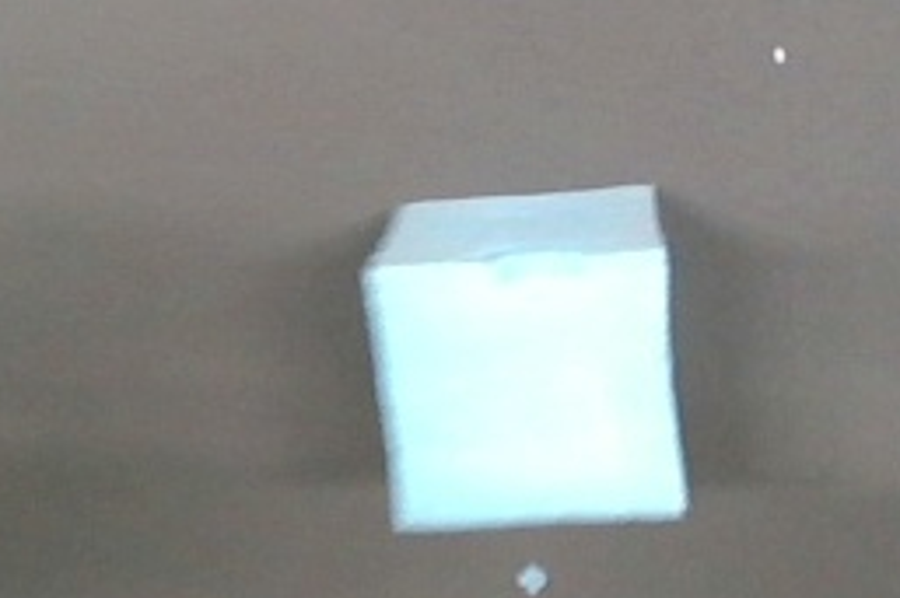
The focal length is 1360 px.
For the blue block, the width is 2.5 in.
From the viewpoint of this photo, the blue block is 11.4 in away.
